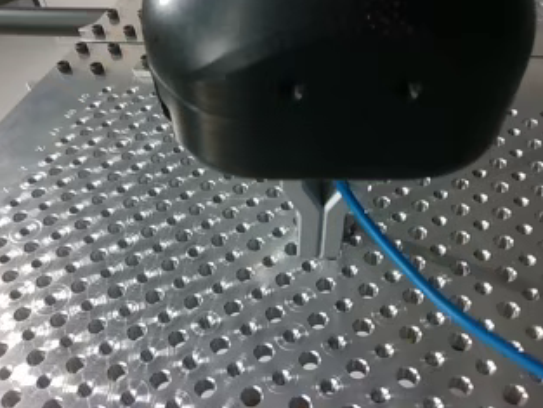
**Question:** Which one is closer to the lens, the spot at pixel (120, 214) or the spot at pixel (472, 269), in this image?
**Answer:** the spot at pixel (472, 269)

**Question:** Give the depth of the spot at pixel (153, 311) relative to the camera. Give it in inches. No need to be exact.
**Answer:** ~10 inches

**Question:** From the camera's point of view, which is nearer: the spot at pixel (172, 217) or the spot at pixel (469, 301)?
**Answer:** the spot at pixel (469, 301)

**Question:** the depth at the spot at pixel (184, 186)? Give it in inches. No need to be exact.
**Answer:** ~12 inches

**Question:** Is the spot at pixel (526, 105) less than 7 inches away from where the picture was taken? Return a boolean.
**Answer:** false

**Question:** how far away is the spot at pixel (469, 301) from the spot at pixel (184, 186)
Give it in inches. No need to be exact.
**Answer:** ~7 inches

**Question:** Find the real distance, not the image one, between the spot at pixel (472, 269) and the spot at pixel (120, 214). Give it in inches. No need to be exact.
**Answer:** ~7 inches

